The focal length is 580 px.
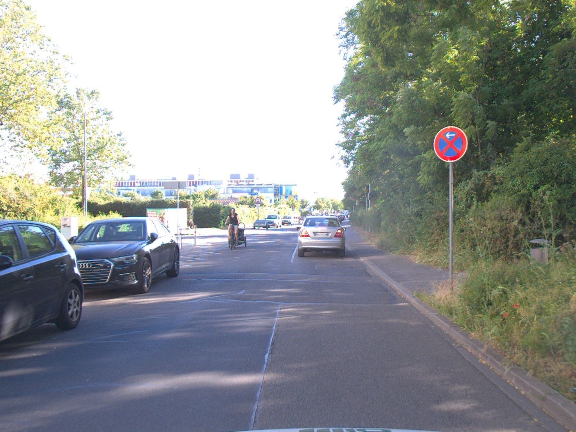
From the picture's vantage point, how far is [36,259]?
7.13 m

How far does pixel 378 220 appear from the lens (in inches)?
1235

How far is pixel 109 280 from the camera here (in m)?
10.9

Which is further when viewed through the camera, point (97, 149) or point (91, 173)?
point (97, 149)

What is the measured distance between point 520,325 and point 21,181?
33666 millimetres

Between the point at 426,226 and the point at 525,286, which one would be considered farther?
the point at 426,226

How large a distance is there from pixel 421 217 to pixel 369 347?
14.9m

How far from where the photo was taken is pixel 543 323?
18.6ft

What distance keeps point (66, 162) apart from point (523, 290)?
4855 cm

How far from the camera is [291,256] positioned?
20908 millimetres

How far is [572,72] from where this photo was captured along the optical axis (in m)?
19.7

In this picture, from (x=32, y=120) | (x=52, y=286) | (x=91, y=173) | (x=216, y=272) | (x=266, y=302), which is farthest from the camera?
(x=91, y=173)

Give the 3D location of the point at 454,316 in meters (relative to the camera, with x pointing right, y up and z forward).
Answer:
(2.42, -1.40, 8.35)

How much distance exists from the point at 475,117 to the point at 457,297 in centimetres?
1020

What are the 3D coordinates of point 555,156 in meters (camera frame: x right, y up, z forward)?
(6.67, 1.41, 14.23)

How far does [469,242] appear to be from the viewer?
14847mm

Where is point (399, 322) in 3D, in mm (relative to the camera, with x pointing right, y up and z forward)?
(1608, -1464, 8346)

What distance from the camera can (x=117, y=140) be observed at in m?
47.9

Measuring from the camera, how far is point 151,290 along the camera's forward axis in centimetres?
1185

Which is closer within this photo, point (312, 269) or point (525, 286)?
point (525, 286)

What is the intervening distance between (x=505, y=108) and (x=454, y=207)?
14.2ft

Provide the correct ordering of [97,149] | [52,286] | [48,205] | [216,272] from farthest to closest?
[97,149]
[48,205]
[216,272]
[52,286]

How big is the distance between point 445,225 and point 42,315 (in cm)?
1204
